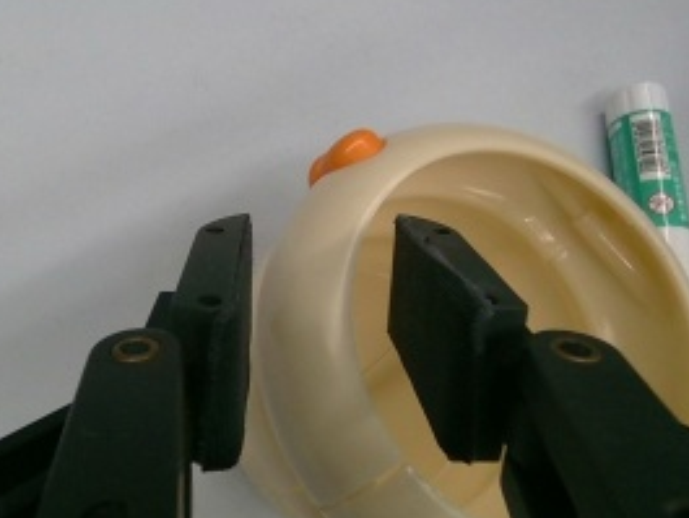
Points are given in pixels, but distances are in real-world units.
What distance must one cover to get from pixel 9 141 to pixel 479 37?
21.0 centimetres

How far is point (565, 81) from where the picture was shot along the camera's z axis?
0.28 m

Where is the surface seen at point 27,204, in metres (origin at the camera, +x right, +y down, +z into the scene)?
(-0.108, -0.019, 0.180)

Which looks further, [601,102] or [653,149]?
[601,102]

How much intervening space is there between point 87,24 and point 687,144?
0.29 m

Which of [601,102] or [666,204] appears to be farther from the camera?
[601,102]

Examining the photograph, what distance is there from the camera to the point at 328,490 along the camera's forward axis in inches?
3.40

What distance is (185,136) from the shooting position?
0.681ft

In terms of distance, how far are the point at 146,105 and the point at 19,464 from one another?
0.17 meters

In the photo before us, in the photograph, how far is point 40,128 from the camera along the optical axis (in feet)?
0.62

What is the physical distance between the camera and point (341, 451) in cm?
8.5

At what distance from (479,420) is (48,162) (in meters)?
0.17

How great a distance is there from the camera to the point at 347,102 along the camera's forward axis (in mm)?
237

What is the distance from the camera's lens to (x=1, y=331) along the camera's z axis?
166mm

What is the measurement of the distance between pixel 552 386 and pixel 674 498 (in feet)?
0.05

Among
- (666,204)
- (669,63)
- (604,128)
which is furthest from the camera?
(669,63)

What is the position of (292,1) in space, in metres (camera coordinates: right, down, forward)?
(-0.023, -0.112, 0.244)

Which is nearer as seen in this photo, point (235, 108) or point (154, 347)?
point (154, 347)

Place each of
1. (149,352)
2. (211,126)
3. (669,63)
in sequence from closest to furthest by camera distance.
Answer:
(149,352), (211,126), (669,63)

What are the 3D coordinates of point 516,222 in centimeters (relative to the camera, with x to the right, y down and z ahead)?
(4.5, -1.0, 15.6)

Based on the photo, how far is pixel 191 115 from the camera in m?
0.21

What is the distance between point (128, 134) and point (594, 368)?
0.586 ft

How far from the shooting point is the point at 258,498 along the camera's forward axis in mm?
177
